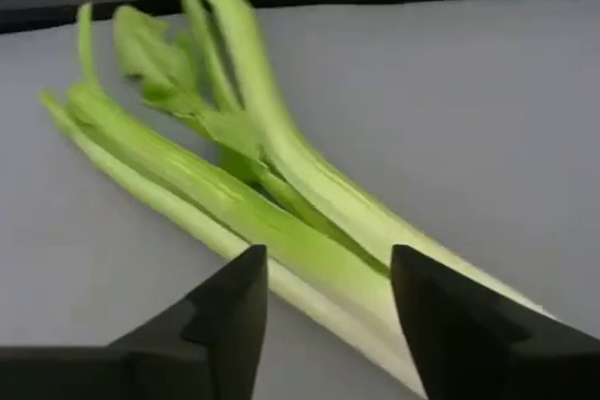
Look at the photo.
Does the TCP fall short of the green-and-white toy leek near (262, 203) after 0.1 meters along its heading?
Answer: no
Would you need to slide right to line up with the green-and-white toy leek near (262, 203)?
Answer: no
